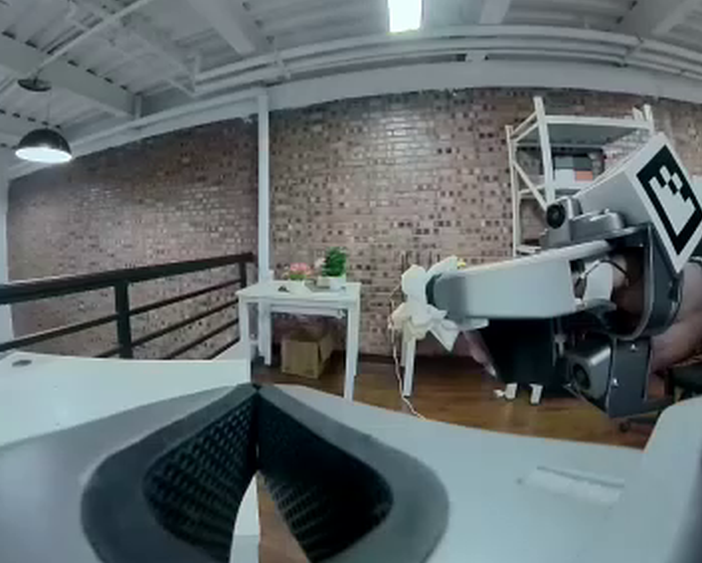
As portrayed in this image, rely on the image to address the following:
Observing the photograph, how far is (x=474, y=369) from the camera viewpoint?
265.8 cm

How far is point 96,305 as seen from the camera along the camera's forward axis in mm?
3054

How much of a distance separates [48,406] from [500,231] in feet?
9.361

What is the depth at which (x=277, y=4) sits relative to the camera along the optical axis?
168.5 centimetres

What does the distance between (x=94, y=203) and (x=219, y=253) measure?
2074 mm

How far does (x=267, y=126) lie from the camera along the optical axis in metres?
2.396

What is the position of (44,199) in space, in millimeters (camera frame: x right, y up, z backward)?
(-4577, 1185, -2957)

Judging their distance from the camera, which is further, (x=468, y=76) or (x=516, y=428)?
(x=468, y=76)

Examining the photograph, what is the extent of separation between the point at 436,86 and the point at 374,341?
223.5cm

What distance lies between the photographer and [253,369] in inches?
96.57

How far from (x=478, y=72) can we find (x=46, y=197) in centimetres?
575.8

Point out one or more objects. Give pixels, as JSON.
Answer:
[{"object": "tissue", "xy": [428, 301]}]

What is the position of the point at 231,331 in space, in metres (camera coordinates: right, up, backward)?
(-1.163, -0.521, -2.845)

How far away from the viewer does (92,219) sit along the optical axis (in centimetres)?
288.5

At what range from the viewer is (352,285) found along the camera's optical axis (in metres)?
2.233

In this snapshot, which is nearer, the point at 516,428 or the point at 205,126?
the point at 516,428

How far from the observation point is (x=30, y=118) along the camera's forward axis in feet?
7.395
